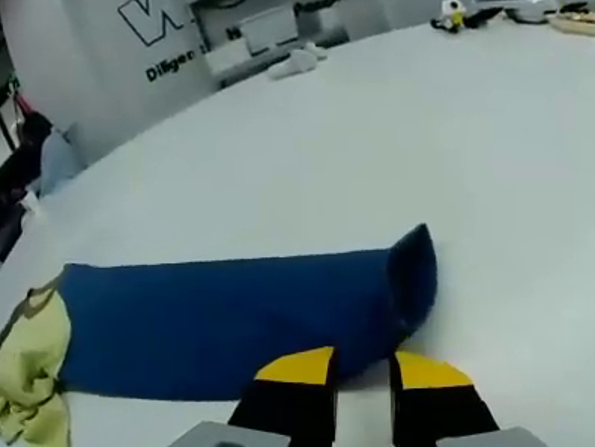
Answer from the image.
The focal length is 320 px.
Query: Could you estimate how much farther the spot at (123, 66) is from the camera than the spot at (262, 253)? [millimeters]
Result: 1885
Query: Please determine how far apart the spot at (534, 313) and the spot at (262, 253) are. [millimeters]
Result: 193
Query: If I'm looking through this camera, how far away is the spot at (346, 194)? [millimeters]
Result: 267
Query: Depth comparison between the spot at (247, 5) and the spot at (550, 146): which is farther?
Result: spot at (247, 5)
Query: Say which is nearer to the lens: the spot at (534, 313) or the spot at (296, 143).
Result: spot at (534, 313)
